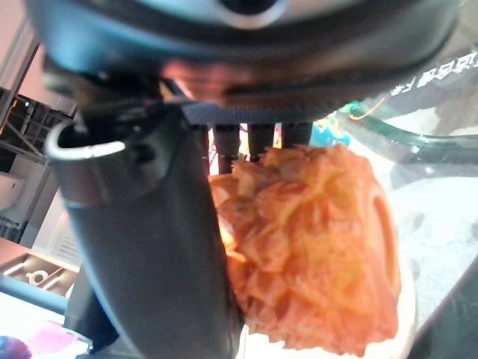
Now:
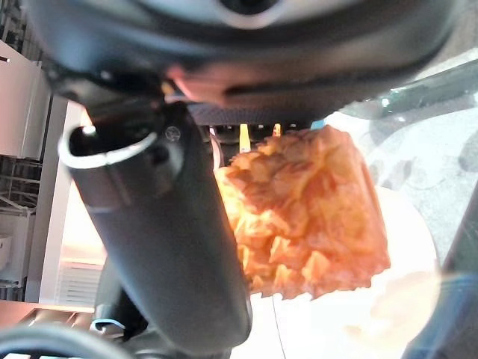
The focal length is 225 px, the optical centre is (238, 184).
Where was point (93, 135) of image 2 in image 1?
moved
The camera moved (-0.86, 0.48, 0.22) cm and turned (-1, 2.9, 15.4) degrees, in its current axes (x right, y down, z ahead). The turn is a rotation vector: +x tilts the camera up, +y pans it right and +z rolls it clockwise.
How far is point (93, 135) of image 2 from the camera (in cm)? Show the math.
Match in image 1: it moved, so can't triangulate
Depth by eye: about 5.2 cm
